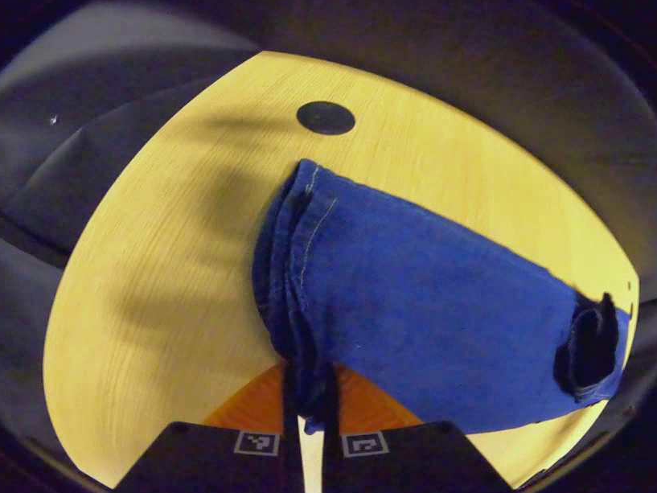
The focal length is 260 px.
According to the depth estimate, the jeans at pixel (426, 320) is 15 centimetres from the camera.
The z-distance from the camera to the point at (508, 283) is 17 centimetres.
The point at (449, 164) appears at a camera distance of 19 centimetres.
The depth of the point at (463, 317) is 15 centimetres.
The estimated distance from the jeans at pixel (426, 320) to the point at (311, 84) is 24 centimetres.
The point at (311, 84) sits 19 centimetres from the camera.
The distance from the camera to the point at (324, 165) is 17 centimetres.
